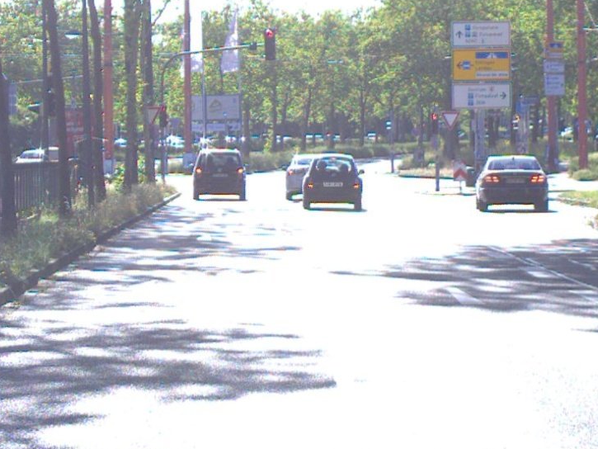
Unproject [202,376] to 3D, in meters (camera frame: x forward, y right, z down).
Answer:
(18.49, -0.63, 0.99)

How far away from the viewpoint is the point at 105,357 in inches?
788

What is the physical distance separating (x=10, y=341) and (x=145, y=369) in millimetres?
2681

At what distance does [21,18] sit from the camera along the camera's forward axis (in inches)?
1587

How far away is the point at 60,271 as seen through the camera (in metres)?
31.6

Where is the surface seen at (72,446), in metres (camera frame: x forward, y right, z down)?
(14.33, -1.15, 1.12)

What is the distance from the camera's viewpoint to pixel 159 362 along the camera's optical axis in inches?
782

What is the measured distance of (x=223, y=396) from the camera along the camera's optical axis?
1719 cm

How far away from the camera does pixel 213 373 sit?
18.9 metres

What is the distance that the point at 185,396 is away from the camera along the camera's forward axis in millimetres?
17112

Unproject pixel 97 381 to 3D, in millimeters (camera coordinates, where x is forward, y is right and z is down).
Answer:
(18209, -1298, 1004)

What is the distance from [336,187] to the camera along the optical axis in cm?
7763

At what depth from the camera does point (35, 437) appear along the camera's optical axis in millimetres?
14666
